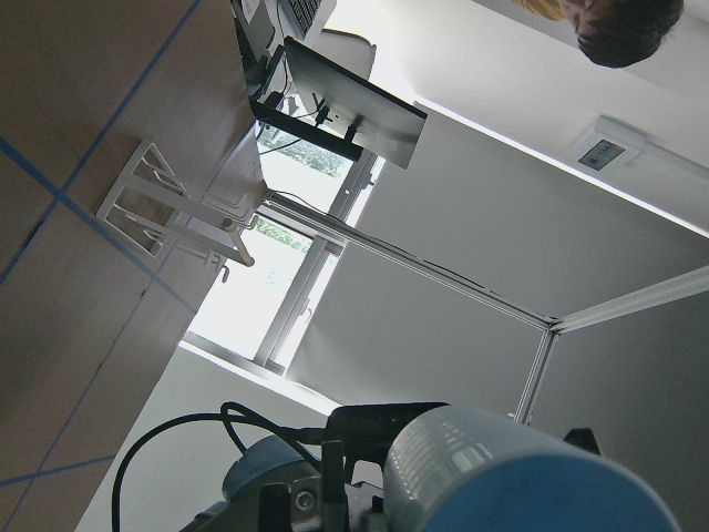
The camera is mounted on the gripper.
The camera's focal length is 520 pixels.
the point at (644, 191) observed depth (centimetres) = 279.3
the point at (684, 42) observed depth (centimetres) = 213.8
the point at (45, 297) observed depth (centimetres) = 68.4
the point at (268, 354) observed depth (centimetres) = 274.7
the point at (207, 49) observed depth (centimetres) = 79.8
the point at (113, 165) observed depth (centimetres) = 69.7
